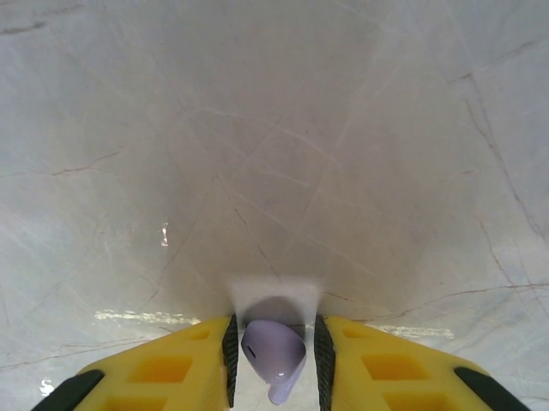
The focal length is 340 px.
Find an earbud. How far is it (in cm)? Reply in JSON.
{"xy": [273, 348], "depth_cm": 8.5}
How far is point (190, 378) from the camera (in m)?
0.060
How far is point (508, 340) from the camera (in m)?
0.091
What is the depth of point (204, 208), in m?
0.075
